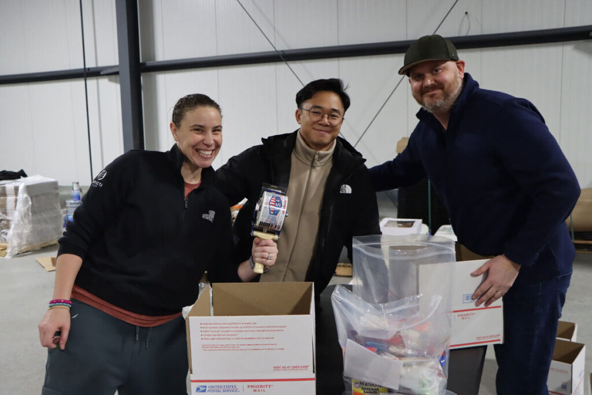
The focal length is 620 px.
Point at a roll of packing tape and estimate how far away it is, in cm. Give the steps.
Location: (272, 211)
Endpoints: (267, 228), (276, 193)
Span in pixels = √((276 - 267)² + (228 - 193)²) = 36 px
Physical span ≈ 9.7 cm
Depth = focal length × physical span / span in pixels = 620 × 9.7 / 36 = 167.1 cm
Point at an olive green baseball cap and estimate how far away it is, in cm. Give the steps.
Location: (428, 51)
Endpoints: (403, 60), (452, 44)
Span in pixels = √((452 - 403)² + (60 - 44)²) = 52 px
Physical span ≈ 15.7 cm
Depth = focal length × physical span / span in pixels = 620 × 15.7 / 52 = 187.2 cm
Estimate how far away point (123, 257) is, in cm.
171.7
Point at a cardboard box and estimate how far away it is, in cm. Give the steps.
Location: (471, 315)
Endpoints: (463, 262), (481, 344)
Span in pixels = √((481 - 463)² + (344 - 262)²) = 84 px
Physical span ≈ 23.9 cm
Depth = focal length × physical span / span in pixels = 620 × 23.9 / 84 = 176.4 cm
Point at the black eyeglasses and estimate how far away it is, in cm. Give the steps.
Location: (319, 115)
Endpoints: (300, 109), (342, 120)
Span in pixels = √((342 - 300)² + (120 - 109)²) = 43 px
Physical span ≈ 14.5 cm
Depth = focal length × physical span / span in pixels = 620 × 14.5 / 43 = 209.1 cm
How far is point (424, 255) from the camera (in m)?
1.576
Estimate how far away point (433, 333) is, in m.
1.414
